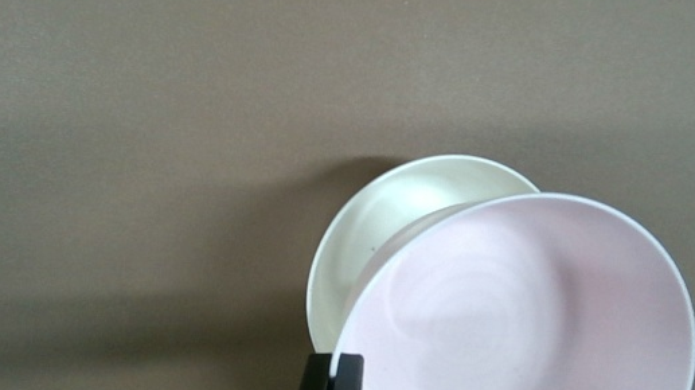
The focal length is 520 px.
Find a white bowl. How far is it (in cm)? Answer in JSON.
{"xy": [424, 186], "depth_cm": 24.5}
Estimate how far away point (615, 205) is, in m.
0.275
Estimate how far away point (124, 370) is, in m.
0.228
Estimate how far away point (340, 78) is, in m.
0.231
